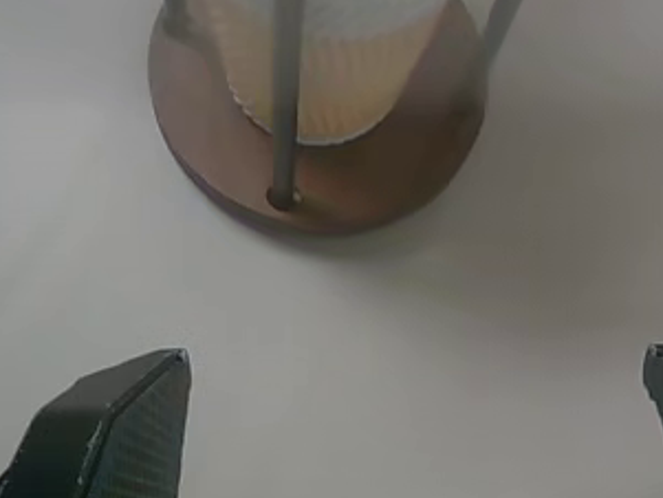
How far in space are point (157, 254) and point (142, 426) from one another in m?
0.179

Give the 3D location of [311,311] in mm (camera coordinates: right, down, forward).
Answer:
(-6, 19, 260)

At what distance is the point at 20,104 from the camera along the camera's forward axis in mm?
265

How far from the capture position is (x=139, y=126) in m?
0.268

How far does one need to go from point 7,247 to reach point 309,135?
0.308 feet

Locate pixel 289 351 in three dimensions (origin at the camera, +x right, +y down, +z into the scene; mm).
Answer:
(-12, 30, 256)

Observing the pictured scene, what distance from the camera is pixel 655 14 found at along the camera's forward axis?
300mm

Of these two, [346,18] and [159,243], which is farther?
[159,243]

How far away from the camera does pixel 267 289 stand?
26.0 cm

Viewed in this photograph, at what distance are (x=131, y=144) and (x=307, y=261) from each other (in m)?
0.064

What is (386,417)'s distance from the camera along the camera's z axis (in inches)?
10.01

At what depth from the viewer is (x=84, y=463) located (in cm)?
7.0

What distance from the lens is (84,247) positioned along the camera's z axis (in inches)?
10.09

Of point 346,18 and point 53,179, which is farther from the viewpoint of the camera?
point 53,179

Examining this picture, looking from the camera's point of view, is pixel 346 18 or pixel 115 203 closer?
pixel 346 18

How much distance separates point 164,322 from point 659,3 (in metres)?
0.199

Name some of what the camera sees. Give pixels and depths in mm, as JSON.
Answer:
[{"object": "holder", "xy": [371, 186], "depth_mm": 266}]

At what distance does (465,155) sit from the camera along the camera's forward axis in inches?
10.79
